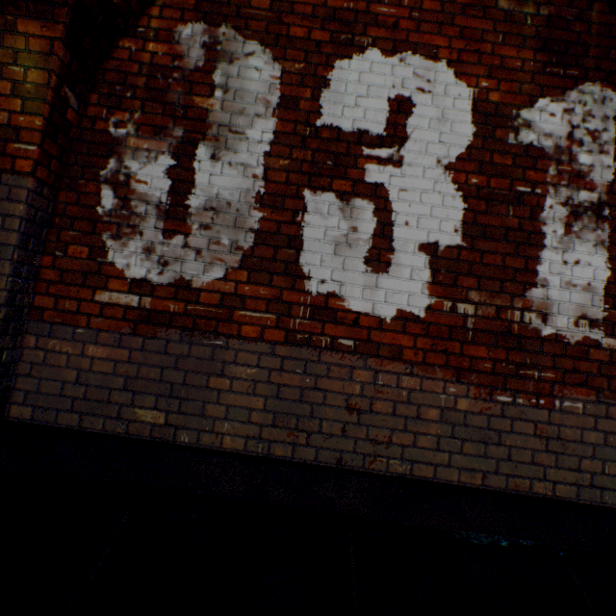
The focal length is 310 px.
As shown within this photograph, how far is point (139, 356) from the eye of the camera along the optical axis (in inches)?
81.0

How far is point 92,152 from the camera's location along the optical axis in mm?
2164

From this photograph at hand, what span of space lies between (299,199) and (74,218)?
156cm

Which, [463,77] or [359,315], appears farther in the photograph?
[463,77]

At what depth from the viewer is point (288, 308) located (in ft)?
6.88

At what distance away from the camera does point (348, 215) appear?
2.15 m

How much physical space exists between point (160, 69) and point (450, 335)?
2789mm

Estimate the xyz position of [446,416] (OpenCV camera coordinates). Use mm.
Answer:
(921, 722, 2053)

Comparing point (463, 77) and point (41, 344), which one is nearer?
point (41, 344)

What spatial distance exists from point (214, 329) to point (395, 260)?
1325mm

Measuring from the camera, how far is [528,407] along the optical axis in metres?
2.06

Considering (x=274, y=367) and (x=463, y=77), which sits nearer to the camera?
(x=274, y=367)

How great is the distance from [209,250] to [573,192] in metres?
2.60

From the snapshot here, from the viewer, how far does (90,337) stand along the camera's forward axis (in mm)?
2062

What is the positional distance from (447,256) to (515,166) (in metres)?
0.83

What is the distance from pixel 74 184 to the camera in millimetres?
2145

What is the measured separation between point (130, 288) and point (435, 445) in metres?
2.30

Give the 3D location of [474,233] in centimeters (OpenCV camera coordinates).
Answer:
(117, -52, 215)

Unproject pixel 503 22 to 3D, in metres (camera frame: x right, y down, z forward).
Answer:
(1.45, -2.11, 2.28)

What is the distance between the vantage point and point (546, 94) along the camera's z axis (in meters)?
2.24

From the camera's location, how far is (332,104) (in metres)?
2.21
